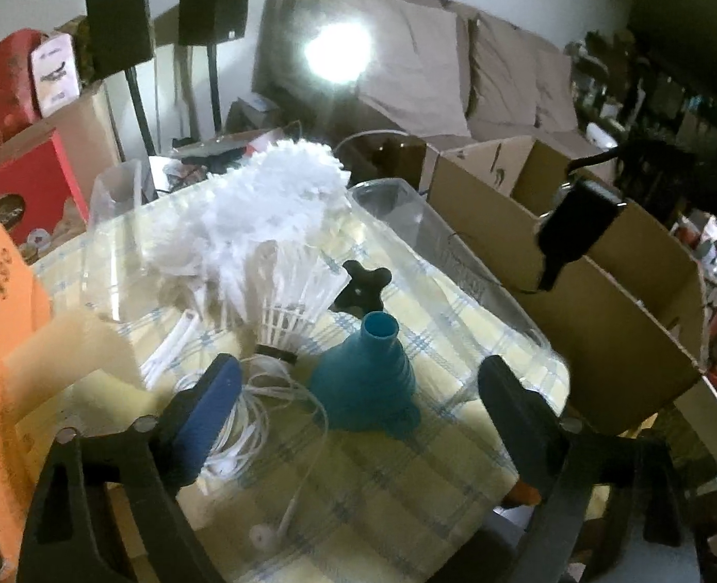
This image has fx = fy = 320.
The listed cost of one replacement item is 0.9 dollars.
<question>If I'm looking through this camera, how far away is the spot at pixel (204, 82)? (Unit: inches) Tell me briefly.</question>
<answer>Close to 30.0 inches.</answer>
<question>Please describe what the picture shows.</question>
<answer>A cluttered table covered with a checked cloth holds a teal funnel, a shuttlecock, a white cable and a fluffy white item, with a cardboard box and a sofa beyond it.</answer>
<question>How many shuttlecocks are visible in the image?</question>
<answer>One</answer>
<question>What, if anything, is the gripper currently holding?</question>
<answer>Nothing</answer>
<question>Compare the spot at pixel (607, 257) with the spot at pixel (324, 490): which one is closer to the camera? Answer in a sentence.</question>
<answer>That would be the spot at pixel (324, 490).</answer>
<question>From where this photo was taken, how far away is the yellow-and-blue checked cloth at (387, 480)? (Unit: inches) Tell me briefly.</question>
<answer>6.1 inches.</answer>
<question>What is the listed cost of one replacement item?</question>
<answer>The listed cost is 0.9 dollars.</answer>
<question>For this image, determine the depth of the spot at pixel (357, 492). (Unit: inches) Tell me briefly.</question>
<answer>5.9 inches from the camera.</answer>
